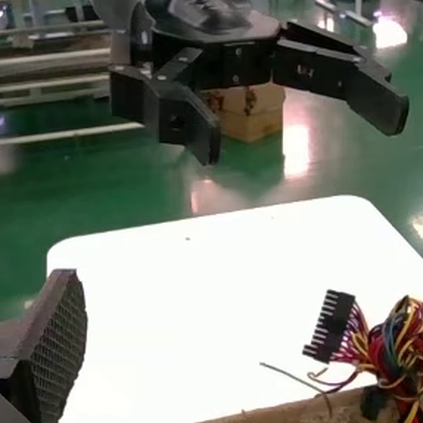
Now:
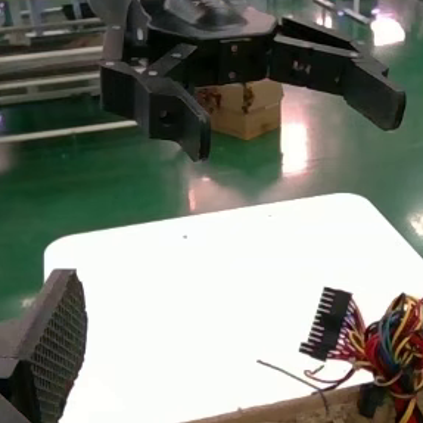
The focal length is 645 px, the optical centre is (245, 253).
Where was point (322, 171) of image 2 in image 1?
[323, 173]
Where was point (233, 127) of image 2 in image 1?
[235, 129]
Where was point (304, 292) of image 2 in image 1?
[306, 294]
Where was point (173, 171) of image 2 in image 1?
[175, 173]
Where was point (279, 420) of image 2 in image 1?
out of view
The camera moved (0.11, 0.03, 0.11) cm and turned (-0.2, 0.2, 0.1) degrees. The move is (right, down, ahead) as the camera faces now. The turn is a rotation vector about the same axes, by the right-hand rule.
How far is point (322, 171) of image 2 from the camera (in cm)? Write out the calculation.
Same point in image 1: (323, 173)
Lens distortion: small
With the camera's turn undone = (323, 173) rotated by (0.2, -0.2, -0.1) degrees = (321, 171)
Shift in x = 321 - 322 = -1 px, too small to triangulate
Estimated depth ~ 271.7 cm
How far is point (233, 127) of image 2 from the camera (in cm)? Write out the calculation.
Same point in image 1: (235, 129)
Lens distortion: small
With the camera's turn undone = (235, 129) rotated by (0.2, -0.2, -0.1) degrees = (233, 127)
Shift in x = 233 - 233 = 0 px, too small to triangulate
Estimated depth ~ 302.0 cm
